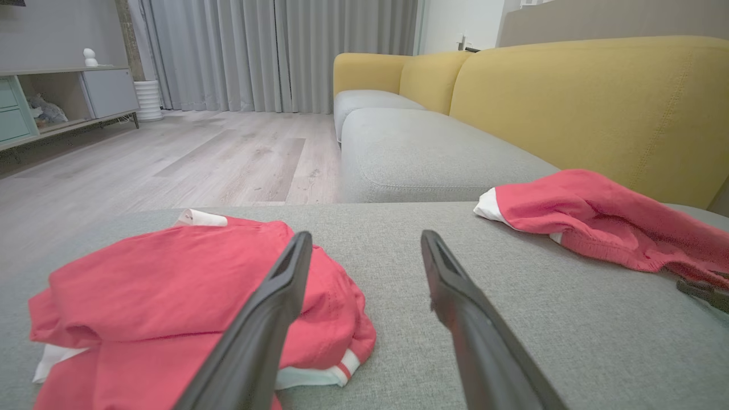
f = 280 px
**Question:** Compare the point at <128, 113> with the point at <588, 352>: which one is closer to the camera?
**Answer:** point at <588, 352>

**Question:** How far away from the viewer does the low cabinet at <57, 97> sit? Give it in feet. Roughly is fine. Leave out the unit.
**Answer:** 6

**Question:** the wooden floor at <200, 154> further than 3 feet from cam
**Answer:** yep

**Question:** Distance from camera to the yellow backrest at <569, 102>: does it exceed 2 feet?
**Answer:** yep

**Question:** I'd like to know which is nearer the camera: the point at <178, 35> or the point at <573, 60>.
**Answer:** point at <573, 60>

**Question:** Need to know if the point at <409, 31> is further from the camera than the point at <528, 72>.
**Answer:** yep

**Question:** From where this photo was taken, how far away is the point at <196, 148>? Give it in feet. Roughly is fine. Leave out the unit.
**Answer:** 6

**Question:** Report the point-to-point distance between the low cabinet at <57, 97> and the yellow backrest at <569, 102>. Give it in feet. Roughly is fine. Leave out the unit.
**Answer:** 9

